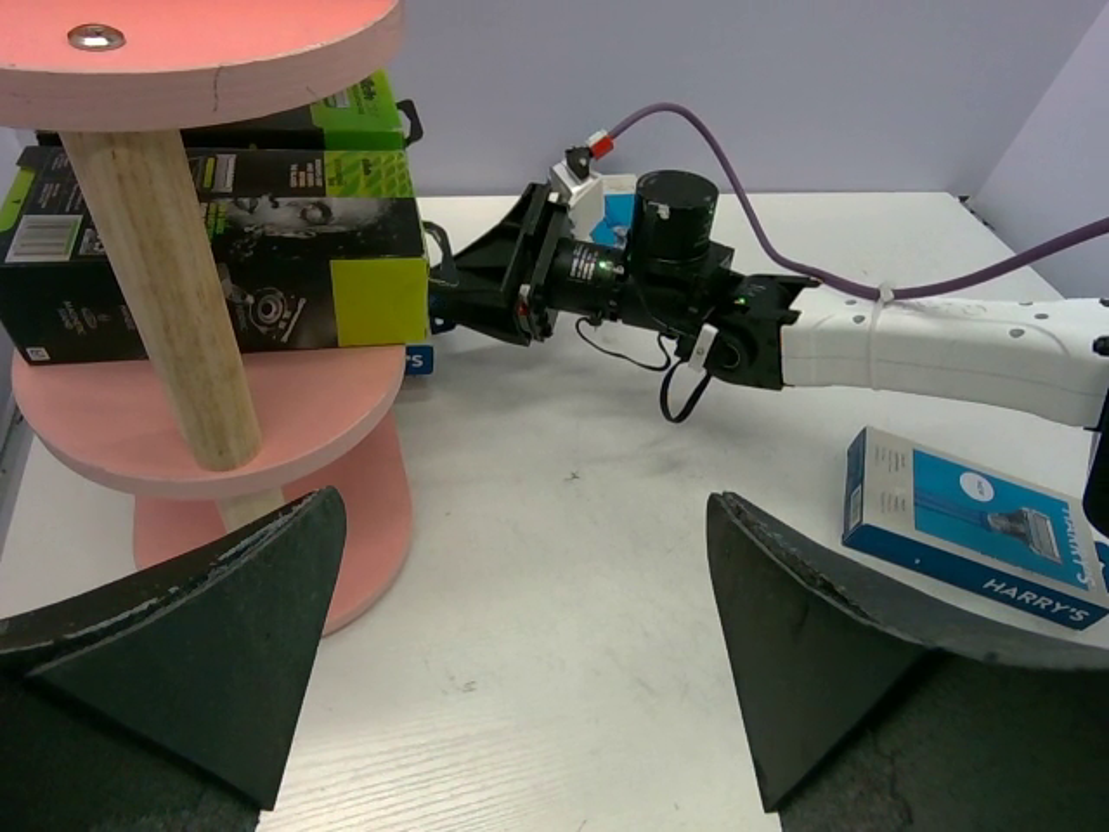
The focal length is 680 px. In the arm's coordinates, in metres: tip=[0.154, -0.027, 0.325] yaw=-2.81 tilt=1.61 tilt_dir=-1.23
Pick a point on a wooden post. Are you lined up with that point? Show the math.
Wooden post: at (132, 174)
Spot straight below the gripper: (465, 817)
Error right in the image ≈ -0.114 m
Error up in the image ≈ 0.085 m
Image right, in the arm's axes = (cos(yaw), sin(yaw)) = (cos(-2.81), sin(-2.81)) = (-0.946, -0.326)
Image up, in the arm's axes = (-sin(yaw), cos(yaw)) = (0.326, -0.946)
Move = error right × image right + error up × image up = -0.114 × (-0.946, -0.326) + 0.085 × (0.326, -0.946) = (0.136, -0.043) m
Target = tip + move = (0.154, -0.027) + (0.136, -0.043) = (0.290, -0.070) m
Length of the move = √(0.136² + (-0.043)²) = 0.143 m
Lined up (within 0.02 m)? 0.143 ≥ 0.02, so no
